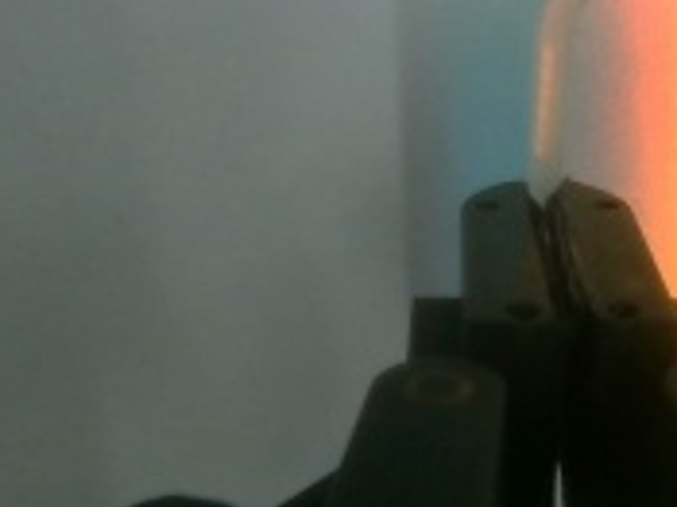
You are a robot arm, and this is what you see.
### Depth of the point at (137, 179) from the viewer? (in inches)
~4.8 in

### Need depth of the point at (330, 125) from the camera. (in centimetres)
~12.5 cm

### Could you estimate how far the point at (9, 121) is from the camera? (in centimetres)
~11.9 cm

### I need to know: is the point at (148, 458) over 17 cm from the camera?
no

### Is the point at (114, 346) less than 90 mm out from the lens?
no

